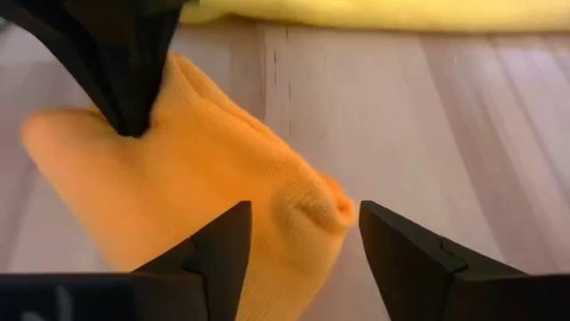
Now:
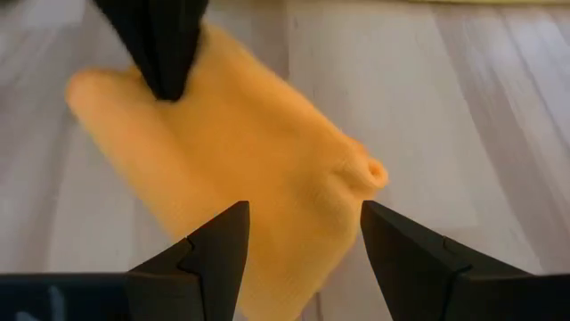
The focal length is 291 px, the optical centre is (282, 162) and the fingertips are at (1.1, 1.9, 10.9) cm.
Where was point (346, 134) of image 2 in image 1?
[318, 170]
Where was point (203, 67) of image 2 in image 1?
[169, 100]
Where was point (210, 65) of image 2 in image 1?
[176, 98]
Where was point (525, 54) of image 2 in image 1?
[519, 87]
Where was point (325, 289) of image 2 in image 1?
out of view
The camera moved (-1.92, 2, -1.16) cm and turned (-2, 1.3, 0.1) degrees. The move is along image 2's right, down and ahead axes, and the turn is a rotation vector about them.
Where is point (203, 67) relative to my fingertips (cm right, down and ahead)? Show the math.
Match in image 1: (169, 100)
Lens distortion: small
With the camera's turn undone = (169, 100) rotated by (2, -1.3, -0.1) degrees = (160, 89)
Parallax in x = 160 - 203 = -43 px
Pixels from centre = 160 - 282 = -122 px
Depth = (focal length * move right - pixels from centre * move ahead) / parallax = (291 * (-1.92) - (-122) * (-1.16)) / (-43) = (-558.72 - 141.52) / (-43) = -700.24 / (-43) = 16.3 cm
Right of the camera = (x - centre x) * depth / focal length = (203 - 282) * 16.3 / 291 = -4.4 cm
Down from the camera = (y - centre y) * depth / focal length = (67 - 162) * 16.3 / 291 = -5.3 cm
From the fingertips = (right, down, depth) - fingertips = (-4.4, -5.3, 16.3) - (1.1, 1.9, 10.9) = (-5.5, -7.2, 5.4) cm
Between the fingers? no
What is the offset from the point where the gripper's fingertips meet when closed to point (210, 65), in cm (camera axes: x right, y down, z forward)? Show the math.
Match in image 1: (176, 98)
Lens distortion: small
With the camera's turn undone = (176, 98) rotated by (2, -1.3, -0.1) degrees = (167, 87)
Parallax in x = 167 - 210 = -43 px
Pixels from centre = 167 - 282 = -115 px
Depth = (focal length * move right - pixels from centre * move ahead) / parallax = (291 * (-1.92) - (-115) * (-1.16)) / (-43) = (-558.72 - 133.4) / (-43) = -692.12 / (-43) = 16.1 cm
Right of the camera = (x - centre x) * depth / focal length = (210 - 282) * 16.1 / 291 = -4.0 cm
Down from the camera = (y - centre y) * depth / focal length = (65 - 162) * 16.1 / 291 = -5.4 cm
From the fingertips = (right, down, depth) - fingertips = (-4.0, -5.4, 16.1) - (1.1, 1.9, 10.9) = (-5.1, -7.3, 5.2) cm
Between the fingers? no
